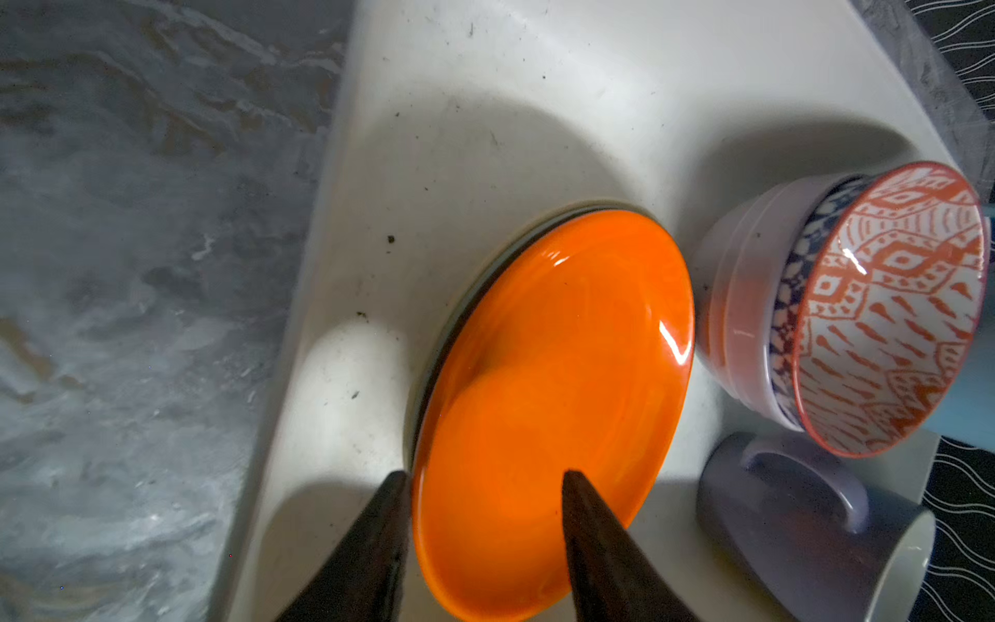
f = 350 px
To move the blue mug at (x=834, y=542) farther from the frame's centre, would a right or left pan of the camera help?
A) left
B) right

A

If the image were rotated by four quarter turns, would the blue mug sit on the left or right?
A) right
B) left

A

